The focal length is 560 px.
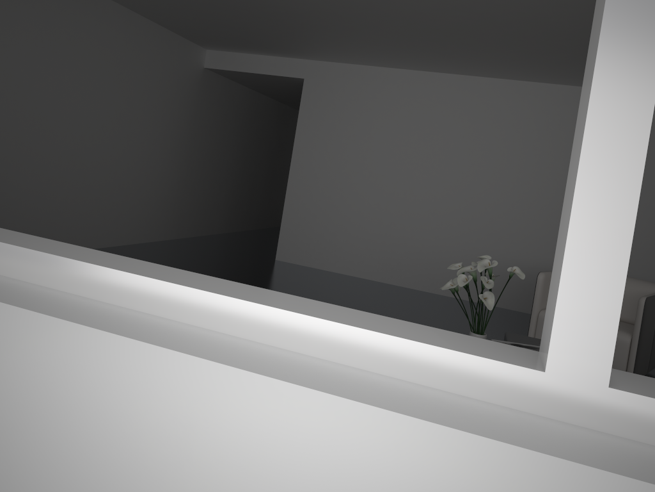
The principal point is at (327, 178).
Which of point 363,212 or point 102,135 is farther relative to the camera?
point 363,212

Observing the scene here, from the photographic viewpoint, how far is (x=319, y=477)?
1.18 m

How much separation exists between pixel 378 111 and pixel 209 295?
19.3 feet

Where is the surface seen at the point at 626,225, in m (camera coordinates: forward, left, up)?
(0.75, -0.40, -0.06)

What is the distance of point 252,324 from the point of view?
35.4 inches

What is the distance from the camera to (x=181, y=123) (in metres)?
7.06

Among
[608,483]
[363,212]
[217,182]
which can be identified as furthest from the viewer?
[217,182]

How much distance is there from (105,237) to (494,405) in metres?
5.83

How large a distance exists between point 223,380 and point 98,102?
16.2 feet

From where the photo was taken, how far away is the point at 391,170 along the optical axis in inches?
259

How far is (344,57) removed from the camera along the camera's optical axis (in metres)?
6.47

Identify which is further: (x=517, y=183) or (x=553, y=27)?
(x=517, y=183)

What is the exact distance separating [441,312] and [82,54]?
4.18 metres

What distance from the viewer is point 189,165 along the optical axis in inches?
290

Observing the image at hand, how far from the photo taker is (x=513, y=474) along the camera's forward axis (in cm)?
108

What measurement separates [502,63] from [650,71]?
5.08 m

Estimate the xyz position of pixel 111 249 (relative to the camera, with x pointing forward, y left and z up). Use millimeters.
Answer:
(5970, 2288, -754)

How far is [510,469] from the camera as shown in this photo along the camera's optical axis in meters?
1.08

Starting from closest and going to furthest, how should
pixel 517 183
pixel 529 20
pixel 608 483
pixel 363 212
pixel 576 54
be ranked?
1. pixel 608 483
2. pixel 529 20
3. pixel 576 54
4. pixel 517 183
5. pixel 363 212

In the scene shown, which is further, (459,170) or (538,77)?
(459,170)

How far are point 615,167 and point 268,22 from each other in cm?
498

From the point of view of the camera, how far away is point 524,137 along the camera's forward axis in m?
6.18

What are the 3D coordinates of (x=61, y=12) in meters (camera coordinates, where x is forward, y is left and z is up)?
(4.95, 2.34, 1.46)
